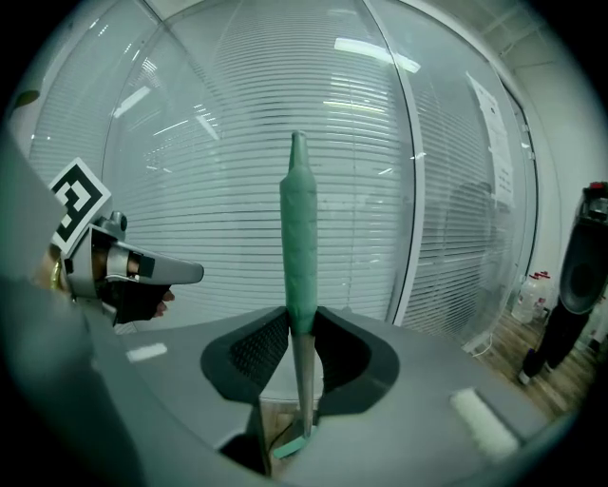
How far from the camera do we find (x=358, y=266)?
1.335 ft

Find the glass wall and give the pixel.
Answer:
(237, 143)

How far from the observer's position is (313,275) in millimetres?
94

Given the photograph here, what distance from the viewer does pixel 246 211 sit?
1.195 feet

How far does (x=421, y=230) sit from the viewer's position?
344 millimetres

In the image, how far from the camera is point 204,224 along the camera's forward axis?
0.362 metres

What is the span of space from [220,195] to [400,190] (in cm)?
50.8

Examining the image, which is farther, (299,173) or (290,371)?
(290,371)

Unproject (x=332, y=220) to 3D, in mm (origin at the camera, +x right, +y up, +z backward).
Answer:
(75, 53, -379)

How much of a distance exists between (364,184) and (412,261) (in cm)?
26.6

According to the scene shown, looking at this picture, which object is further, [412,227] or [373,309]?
[373,309]

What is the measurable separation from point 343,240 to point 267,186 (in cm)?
25.0

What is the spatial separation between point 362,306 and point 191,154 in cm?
71.5

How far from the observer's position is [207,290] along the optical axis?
0.401 m

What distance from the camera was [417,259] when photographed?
360 mm

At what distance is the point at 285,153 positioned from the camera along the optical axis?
338 millimetres

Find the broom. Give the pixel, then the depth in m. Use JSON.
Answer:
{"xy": [298, 234], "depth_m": 0.085}

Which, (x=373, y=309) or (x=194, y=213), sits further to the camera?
(x=373, y=309)

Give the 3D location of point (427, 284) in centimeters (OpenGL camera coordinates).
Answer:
(45.2, -16.4, -41.4)
